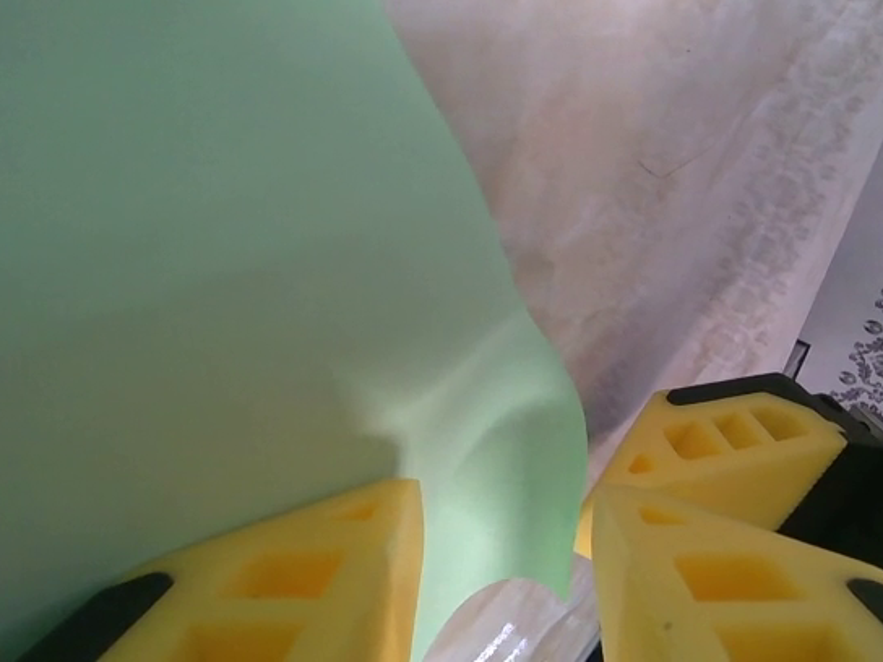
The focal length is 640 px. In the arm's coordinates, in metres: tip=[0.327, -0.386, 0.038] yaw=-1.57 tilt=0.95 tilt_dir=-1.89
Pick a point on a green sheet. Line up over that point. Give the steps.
Green sheet: pixel (260, 312)
Spot straight below the gripper: (435, 458)
Offset right in the image: about -0.017 m
Offset up in the image: about 0.042 m
Image right, in the arm's axes = (cos(yaw), sin(yaw)) = (cos(-1.57), sin(-1.57)) = (0.001, -1.000)
Image up, in the arm's axes = (-sin(yaw), cos(yaw)) = (1.000, 0.001)
Move = offset right * image right + offset up * image up = -0.017 * (0.001, -1.000) + 0.042 * (1.000, 0.001) = (0.042, 0.017) m
New position = tip + move = (0.327, -0.386) + (0.042, 0.017) = (0.369, -0.369) m
Length of the move = sqrt(0.042^2 + 0.017^2) = 0.045 m
Already lined up (within 0.02 m)? 0.045 >= 0.02, so no
